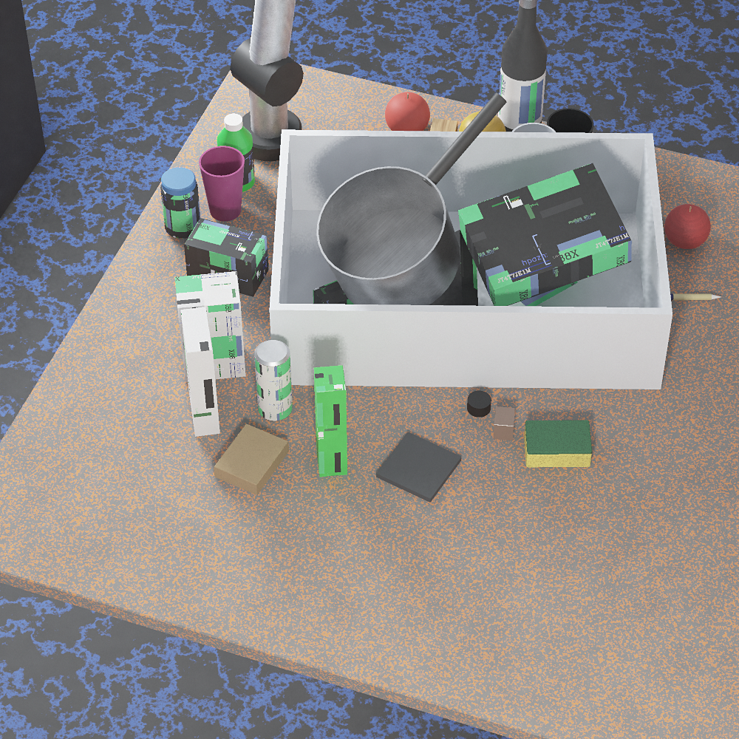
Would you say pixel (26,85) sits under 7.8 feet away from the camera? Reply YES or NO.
NO
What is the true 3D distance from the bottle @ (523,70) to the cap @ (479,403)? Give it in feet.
2.1 feet
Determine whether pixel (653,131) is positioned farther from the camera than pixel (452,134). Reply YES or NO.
YES
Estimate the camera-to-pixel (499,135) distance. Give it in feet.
10.9 feet
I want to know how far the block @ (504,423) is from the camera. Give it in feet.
10.2 feet
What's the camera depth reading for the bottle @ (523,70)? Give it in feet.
11.3 feet
